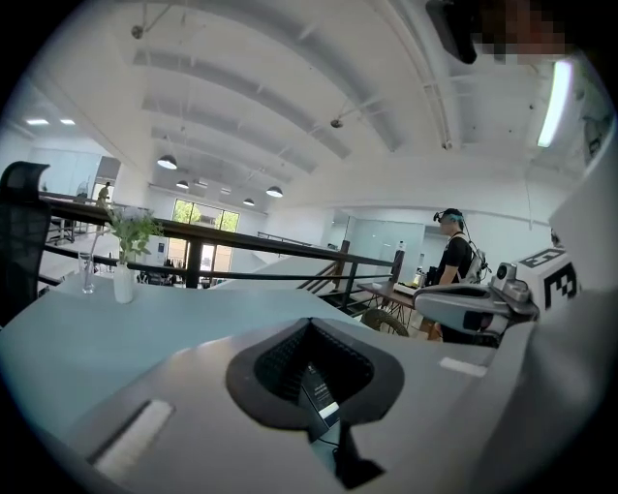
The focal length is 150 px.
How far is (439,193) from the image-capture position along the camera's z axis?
2.040 metres

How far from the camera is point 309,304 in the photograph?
0.717 m

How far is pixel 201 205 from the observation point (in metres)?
5.171

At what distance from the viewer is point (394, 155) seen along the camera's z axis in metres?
2.720

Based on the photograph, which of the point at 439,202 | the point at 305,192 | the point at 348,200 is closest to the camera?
the point at 439,202

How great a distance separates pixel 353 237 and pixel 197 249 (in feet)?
16.958

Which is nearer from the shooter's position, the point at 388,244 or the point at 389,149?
the point at 389,149

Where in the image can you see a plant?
(123, 262)

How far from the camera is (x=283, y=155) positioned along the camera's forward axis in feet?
13.174

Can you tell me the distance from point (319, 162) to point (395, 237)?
3.407m

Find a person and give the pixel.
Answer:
[453, 260]

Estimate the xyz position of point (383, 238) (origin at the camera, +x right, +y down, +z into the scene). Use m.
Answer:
(2.416, -0.270, 4.472)

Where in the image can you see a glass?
(89, 273)

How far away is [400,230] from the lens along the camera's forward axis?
4107 millimetres

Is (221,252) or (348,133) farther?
(221,252)

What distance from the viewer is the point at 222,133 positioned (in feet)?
10.049

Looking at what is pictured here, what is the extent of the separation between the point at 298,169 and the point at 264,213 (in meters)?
2.855

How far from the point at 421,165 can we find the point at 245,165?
5121 millimetres

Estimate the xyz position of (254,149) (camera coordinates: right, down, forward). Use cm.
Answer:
(-167.9, -300.5, 386.4)

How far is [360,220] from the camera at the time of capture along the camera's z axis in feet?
16.921
